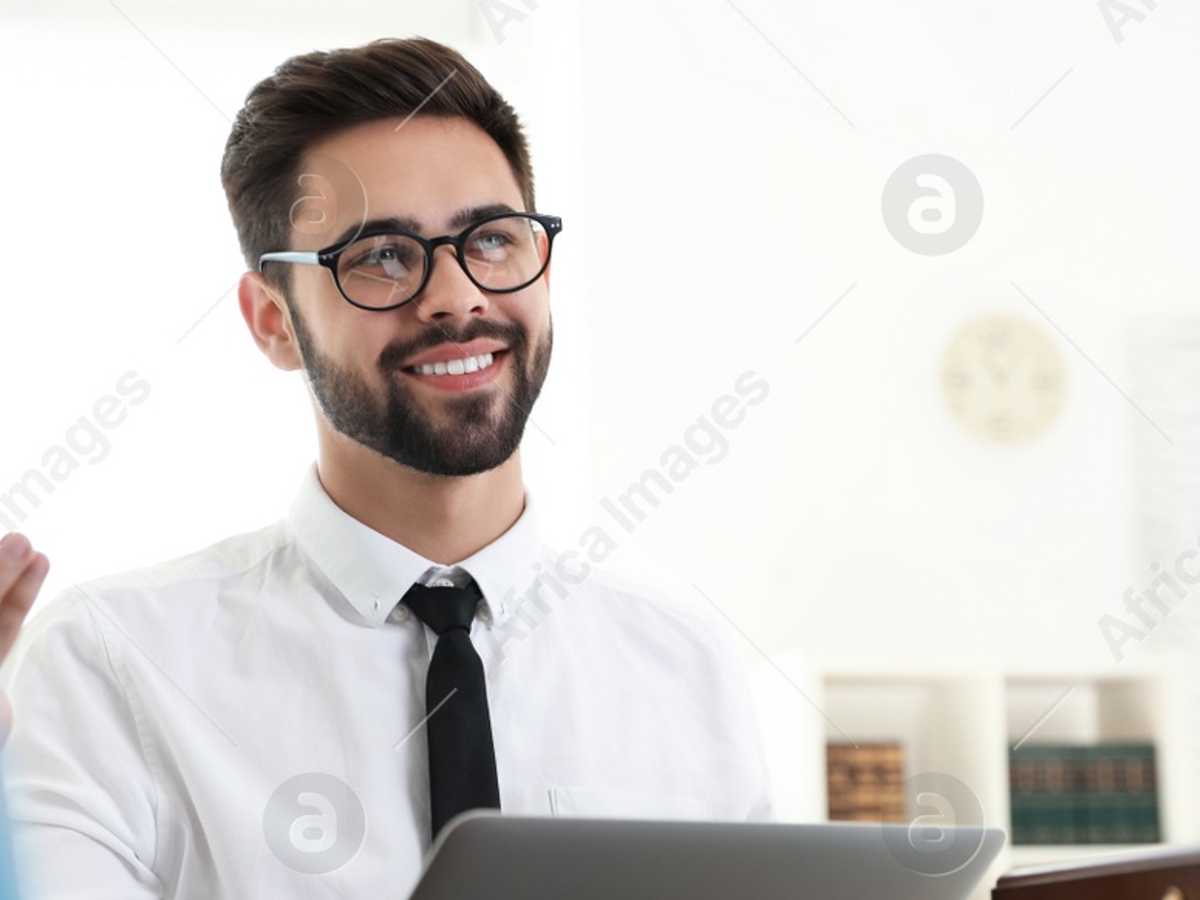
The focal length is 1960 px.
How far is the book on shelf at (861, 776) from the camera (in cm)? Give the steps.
Edges: (865, 741), (865, 822)
Actual size ≈ 17.9 cm
Apparent size = 822 − 741 = 81 px
Distance from the camera = focal length × actual size / apparent size = 1960 × 17.9 / 81 = 433.1 cm
